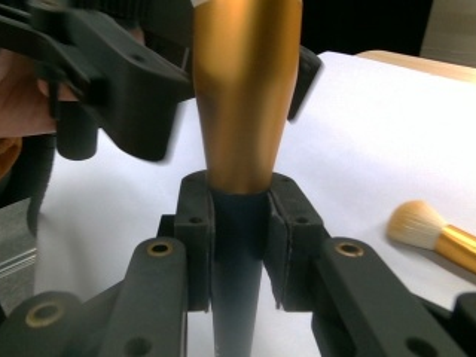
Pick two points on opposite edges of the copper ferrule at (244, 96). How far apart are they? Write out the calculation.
Real size ~ 2.1 cm
Opposite edges: (197, 96), (290, 96)
Size in pixels = 290 - 197 = 93 px
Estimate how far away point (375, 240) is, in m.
0.22
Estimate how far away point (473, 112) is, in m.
0.33
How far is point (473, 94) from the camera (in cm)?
35.7
